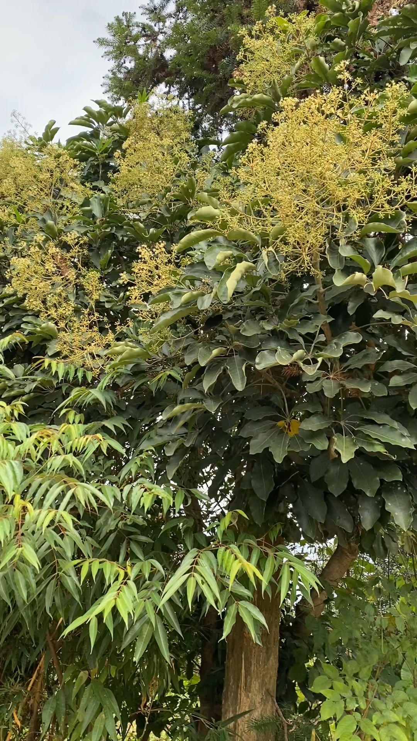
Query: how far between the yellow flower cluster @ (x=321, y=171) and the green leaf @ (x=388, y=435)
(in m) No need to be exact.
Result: It comes to 1.0 meters.
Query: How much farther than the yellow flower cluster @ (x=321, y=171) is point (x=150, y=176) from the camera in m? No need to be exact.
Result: Approximately 1.4 meters.
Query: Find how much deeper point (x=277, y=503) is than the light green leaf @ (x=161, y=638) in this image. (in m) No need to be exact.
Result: Roughly 0.5 meters.
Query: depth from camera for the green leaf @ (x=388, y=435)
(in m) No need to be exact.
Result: I'd estimate 2.7 meters.
